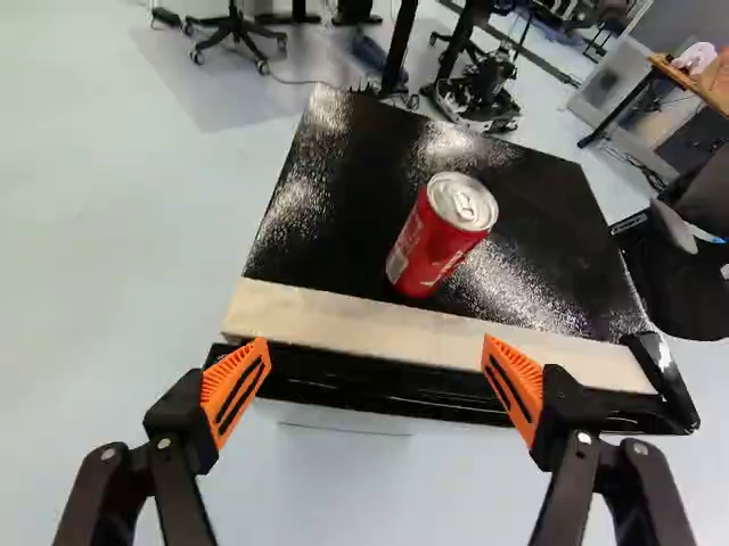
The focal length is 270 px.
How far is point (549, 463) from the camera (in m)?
0.11
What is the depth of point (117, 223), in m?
1.05
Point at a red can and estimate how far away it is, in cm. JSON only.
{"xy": [453, 213], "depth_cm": 18.4}
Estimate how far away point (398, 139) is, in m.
0.38
